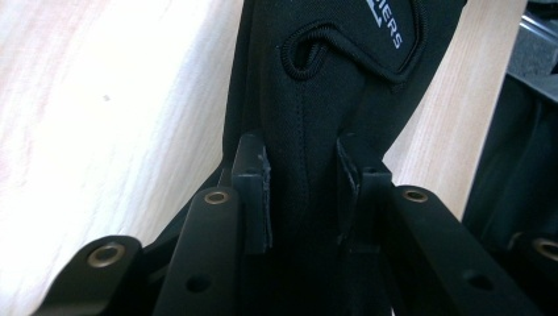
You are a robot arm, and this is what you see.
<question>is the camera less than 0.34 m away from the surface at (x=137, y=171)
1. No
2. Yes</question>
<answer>2</answer>
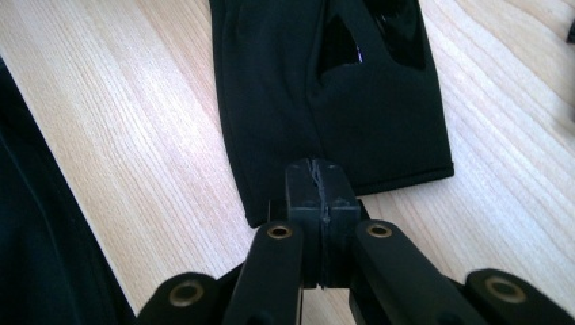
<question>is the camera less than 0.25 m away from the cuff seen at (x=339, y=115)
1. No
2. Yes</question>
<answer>2</answer>
